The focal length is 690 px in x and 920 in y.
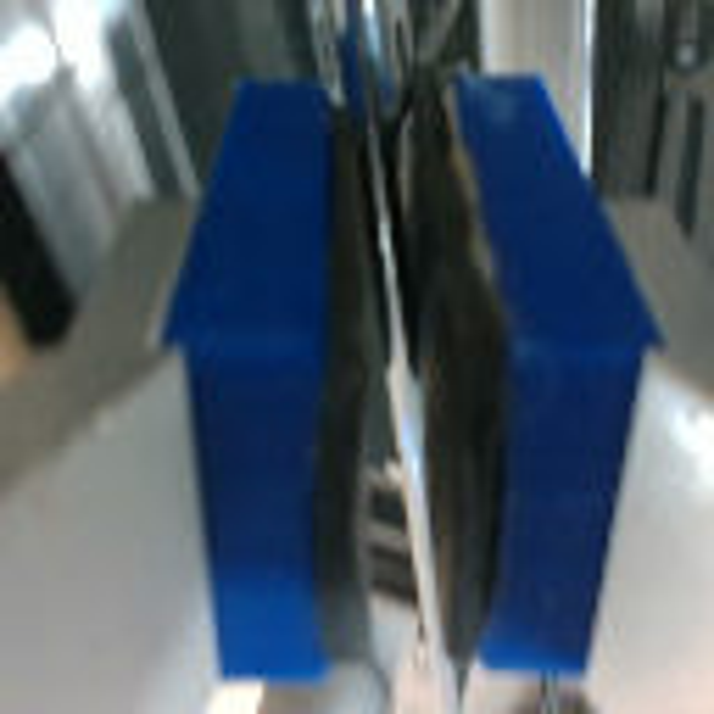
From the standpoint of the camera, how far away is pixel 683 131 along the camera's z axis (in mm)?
252

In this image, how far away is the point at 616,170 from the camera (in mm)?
234

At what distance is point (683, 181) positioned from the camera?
235 millimetres

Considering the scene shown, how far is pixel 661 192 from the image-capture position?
23.4 cm

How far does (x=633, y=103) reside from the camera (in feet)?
0.829

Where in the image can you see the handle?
(398, 337)

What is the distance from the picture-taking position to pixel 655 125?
252mm
